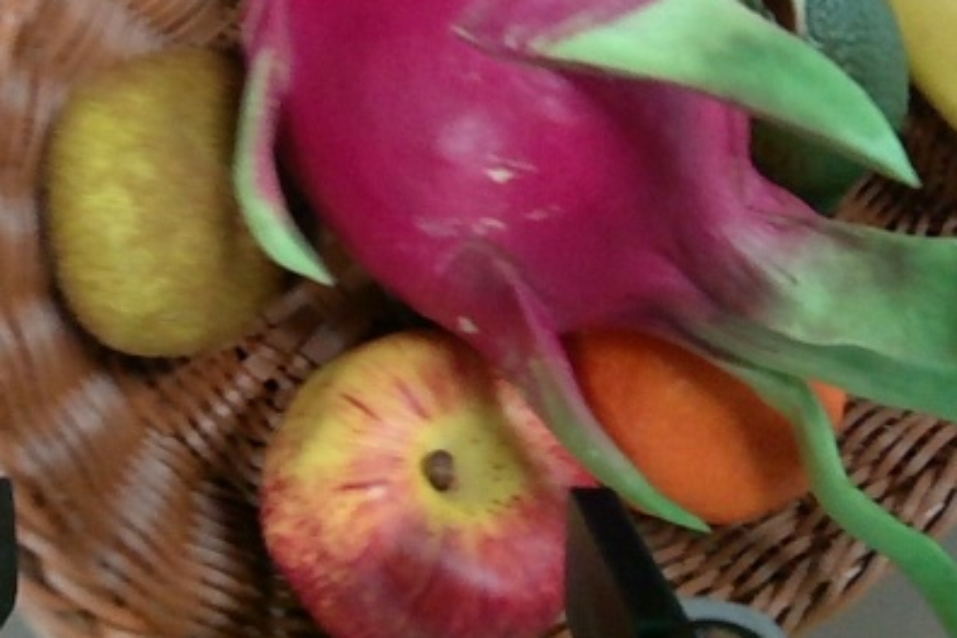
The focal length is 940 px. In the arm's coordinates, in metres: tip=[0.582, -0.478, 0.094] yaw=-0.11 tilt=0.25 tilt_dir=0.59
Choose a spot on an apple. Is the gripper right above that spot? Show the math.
Apple: pixel (416, 484)
Spot straight below the gripper: (275, 499)
Gap right in the image ≈ 0.027 m
Gap up in the image ≈ 0.004 m
Image right, in the arm's axes = (cos(yaw), sin(yaw)) = (cos(-0.11), sin(-0.11)) = (0.994, -0.110)
Image up, in the arm's axes = (-sin(yaw), cos(yaw)) = (0.110, 0.994)
Move = gap right × image right + gap up × image up = 0.027 × (0.994, -0.110) + 0.004 × (0.110, 0.994) = (0.027, 0.001) m
Goal = tip + move = (0.582, -0.478) + (0.027, 0.001) = (0.609, -0.477) m
Length of the move = √(0.027² + 0.001²) = 0.027 m
Lined up (within 0.02 m)? 0.027 ≥ 0.02, so no
